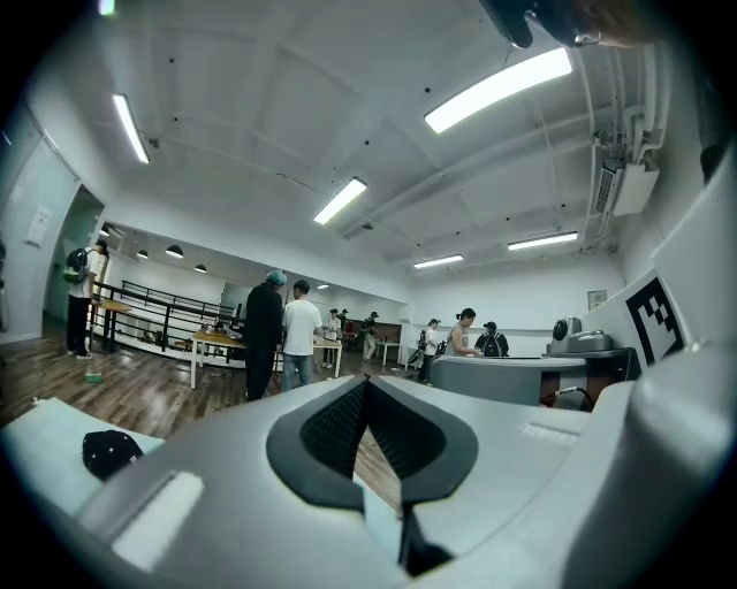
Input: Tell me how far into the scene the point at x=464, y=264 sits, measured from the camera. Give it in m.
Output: Approximately 4.197 m.
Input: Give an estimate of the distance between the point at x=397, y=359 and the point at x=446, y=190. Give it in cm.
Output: About 509.9 cm, straight-line.
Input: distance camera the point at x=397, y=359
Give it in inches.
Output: Somewhere near 220.5 in.
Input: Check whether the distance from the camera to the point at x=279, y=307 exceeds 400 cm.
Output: No
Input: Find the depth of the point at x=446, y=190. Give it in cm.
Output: I'd say 226.4 cm.
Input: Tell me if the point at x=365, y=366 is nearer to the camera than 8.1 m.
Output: Yes
